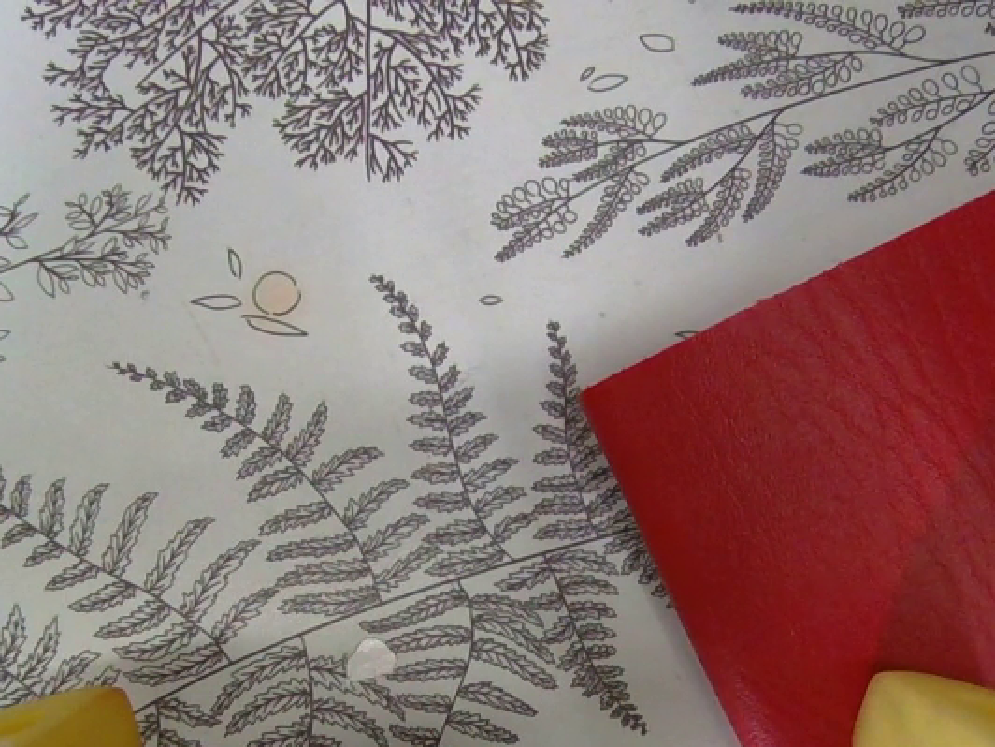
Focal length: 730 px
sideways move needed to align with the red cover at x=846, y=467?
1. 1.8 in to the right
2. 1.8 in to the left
1. 1.8 in to the right

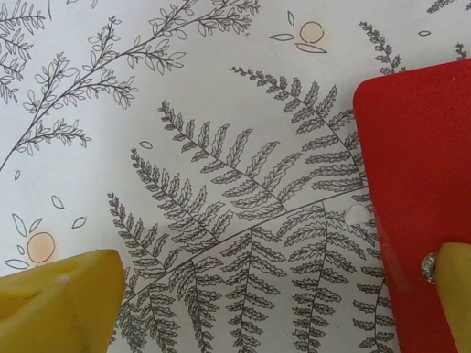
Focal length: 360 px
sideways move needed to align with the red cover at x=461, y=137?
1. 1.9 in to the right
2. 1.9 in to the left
1. 1.9 in to the right

